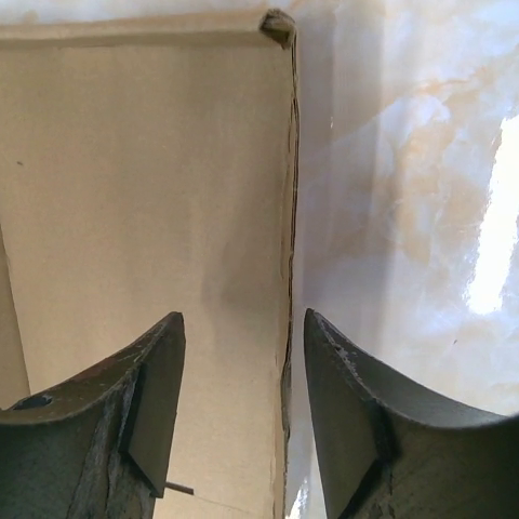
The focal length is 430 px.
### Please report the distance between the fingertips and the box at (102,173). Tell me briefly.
About 7.9 centimetres.

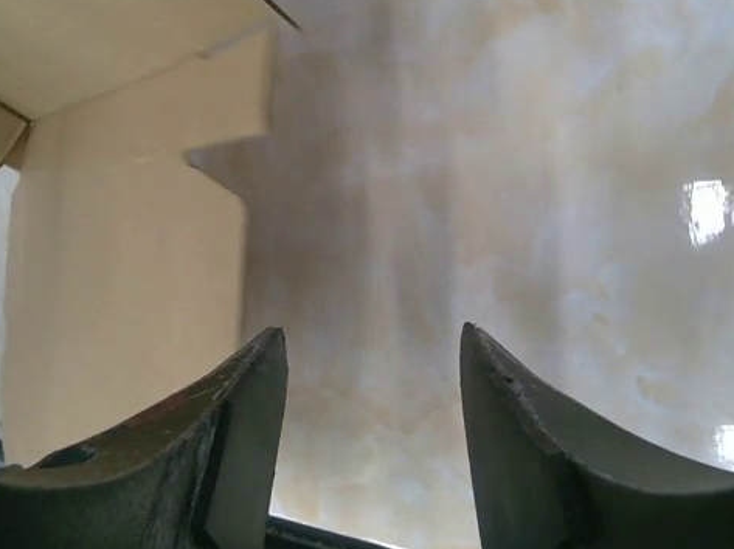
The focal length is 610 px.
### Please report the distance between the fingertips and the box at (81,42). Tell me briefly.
About 14.1 centimetres.

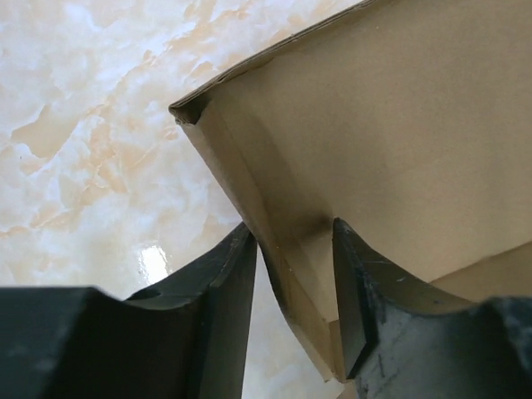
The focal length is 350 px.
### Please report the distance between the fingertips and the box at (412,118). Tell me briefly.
About 7.2 centimetres.

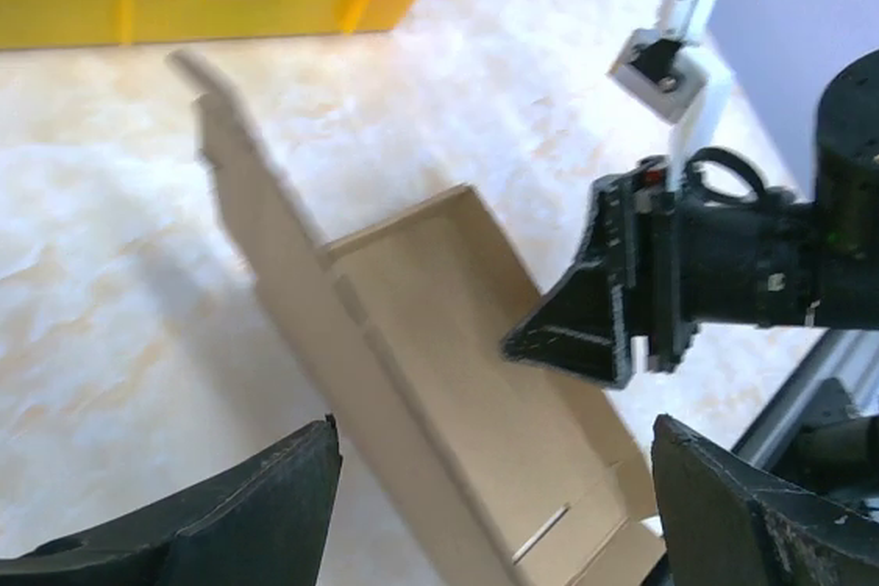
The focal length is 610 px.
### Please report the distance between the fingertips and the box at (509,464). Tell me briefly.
About 21.3 centimetres.

